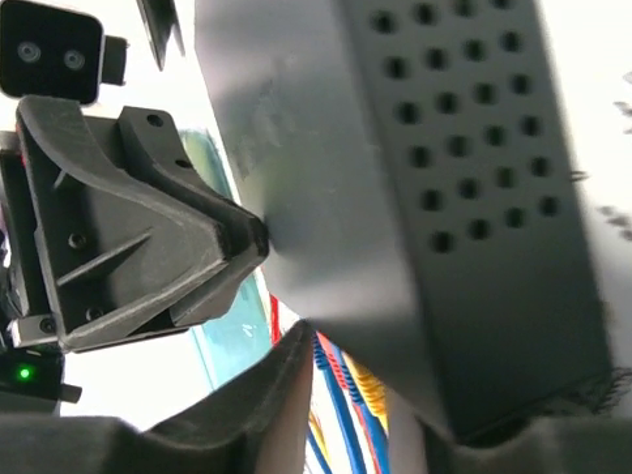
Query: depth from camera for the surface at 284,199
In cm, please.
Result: 12.0
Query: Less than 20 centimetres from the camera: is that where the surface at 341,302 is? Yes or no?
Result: Yes
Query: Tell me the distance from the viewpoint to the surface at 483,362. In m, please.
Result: 0.059
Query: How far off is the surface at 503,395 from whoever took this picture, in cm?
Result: 6.0
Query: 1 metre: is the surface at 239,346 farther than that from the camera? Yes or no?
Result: No
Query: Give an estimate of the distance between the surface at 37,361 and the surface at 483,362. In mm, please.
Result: 292
